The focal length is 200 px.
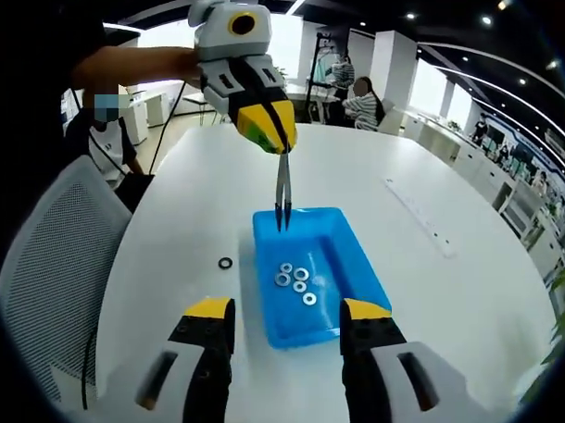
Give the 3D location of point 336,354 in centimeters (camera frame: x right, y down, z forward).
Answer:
(5.7, 15.4, 16.3)

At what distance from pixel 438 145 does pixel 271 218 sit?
129.30 inches

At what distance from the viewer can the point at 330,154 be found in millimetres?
553

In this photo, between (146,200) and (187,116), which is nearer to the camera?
(146,200)

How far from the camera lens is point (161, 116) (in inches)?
119.10

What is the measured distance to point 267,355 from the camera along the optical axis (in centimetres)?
16.1

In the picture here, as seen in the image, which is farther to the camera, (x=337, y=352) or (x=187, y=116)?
(x=187, y=116)

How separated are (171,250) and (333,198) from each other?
30.7 centimetres

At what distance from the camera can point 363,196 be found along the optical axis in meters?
0.40

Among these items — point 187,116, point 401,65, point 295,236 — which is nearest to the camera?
point 295,236

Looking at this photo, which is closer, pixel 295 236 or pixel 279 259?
pixel 279 259

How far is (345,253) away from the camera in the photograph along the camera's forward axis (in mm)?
246

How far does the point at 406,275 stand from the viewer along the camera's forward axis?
9.64 inches

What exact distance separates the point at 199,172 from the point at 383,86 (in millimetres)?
4173

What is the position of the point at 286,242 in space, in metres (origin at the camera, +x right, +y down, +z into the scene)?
(0.006, 0.045, 0.279)

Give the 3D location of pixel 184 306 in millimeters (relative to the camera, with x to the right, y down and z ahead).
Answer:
(-117, 112, 192)

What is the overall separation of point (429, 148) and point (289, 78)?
118.02 inches

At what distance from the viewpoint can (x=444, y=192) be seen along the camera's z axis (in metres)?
0.46

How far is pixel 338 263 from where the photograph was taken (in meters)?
0.25

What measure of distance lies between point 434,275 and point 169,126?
4239mm

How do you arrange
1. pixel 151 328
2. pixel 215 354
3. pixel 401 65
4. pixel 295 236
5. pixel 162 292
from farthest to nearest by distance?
pixel 401 65 → pixel 295 236 → pixel 162 292 → pixel 151 328 → pixel 215 354

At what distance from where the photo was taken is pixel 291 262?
255mm

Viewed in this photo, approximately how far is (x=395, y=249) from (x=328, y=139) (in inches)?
19.53
